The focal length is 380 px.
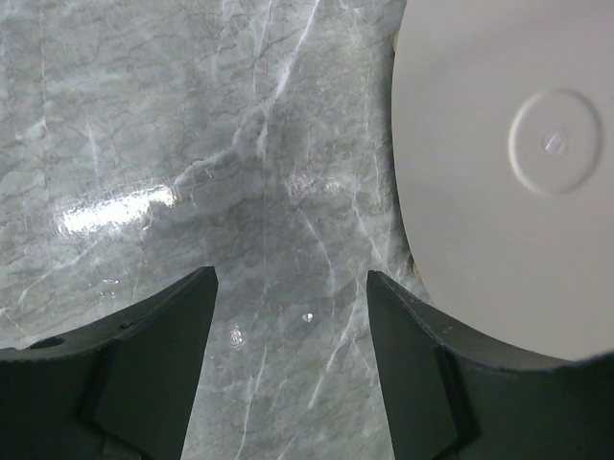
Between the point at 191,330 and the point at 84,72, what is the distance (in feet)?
0.549

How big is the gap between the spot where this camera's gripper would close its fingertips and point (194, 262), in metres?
0.103

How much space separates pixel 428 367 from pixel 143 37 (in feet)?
0.731

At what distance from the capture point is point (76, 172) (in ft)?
0.679

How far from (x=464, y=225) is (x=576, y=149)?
70 mm

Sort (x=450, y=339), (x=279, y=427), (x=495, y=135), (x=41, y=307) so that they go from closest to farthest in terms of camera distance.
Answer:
(x=450, y=339) → (x=495, y=135) → (x=41, y=307) → (x=279, y=427)

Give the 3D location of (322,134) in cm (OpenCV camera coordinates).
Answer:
(1.1, -6.4, 24.4)

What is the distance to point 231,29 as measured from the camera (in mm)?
221

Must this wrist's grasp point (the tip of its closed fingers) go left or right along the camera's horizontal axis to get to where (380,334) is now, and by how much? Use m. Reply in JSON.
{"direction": "right", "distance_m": 0.031}

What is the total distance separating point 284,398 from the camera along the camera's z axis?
0.258 metres

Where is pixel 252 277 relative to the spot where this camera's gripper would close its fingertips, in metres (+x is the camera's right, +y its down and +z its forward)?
(-0.028, 0.011, 0.093)

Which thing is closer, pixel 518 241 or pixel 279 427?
pixel 518 241

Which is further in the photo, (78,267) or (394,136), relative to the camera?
(394,136)

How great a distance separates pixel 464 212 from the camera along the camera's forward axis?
187 mm

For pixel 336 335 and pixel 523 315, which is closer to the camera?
pixel 523 315

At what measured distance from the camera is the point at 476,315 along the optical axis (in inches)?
7.74

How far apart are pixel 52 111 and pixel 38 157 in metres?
0.026

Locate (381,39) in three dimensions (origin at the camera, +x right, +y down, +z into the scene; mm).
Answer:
(50, -128, 248)

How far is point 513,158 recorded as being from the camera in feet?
0.495

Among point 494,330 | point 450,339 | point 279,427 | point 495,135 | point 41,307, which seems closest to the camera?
point 450,339

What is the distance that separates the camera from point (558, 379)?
0.139 ft

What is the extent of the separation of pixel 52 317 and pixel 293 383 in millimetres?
154

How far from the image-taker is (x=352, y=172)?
0.829 feet

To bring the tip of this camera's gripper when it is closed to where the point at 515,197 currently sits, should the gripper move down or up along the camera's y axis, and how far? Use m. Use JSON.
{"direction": "up", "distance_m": 0.032}

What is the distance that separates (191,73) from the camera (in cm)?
21.8

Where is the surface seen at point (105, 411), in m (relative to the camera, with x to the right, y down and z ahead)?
(-0.037, 0.033, 0.069)

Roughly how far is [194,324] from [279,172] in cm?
13.7
